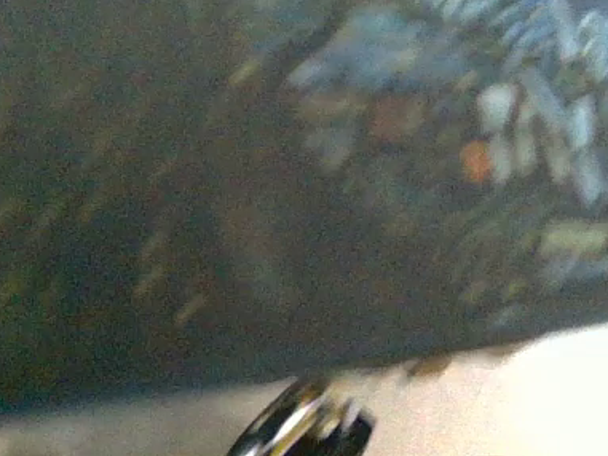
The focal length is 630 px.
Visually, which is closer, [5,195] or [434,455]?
[5,195]

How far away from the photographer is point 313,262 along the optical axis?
0.408 ft

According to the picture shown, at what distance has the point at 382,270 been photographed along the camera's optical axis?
133mm

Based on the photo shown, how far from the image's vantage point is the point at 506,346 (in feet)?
0.486

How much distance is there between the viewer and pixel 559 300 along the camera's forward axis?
0.161m

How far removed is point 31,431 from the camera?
0.093 meters

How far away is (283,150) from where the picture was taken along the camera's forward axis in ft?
0.421

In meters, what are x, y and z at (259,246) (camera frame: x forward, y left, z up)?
(0.119, 0.009, -0.004)

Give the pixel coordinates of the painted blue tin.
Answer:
(406, 112)

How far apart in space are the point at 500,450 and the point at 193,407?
7.2 cm

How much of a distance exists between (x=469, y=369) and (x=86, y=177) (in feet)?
0.299

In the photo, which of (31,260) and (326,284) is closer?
(31,260)

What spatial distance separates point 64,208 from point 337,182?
5.6 centimetres

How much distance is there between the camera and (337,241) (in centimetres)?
12.8

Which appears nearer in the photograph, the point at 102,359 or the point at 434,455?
the point at 102,359

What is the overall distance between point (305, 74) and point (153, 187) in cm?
4.5

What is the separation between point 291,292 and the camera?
120 millimetres

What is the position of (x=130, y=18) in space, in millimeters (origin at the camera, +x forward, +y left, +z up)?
(119, 33, 40)
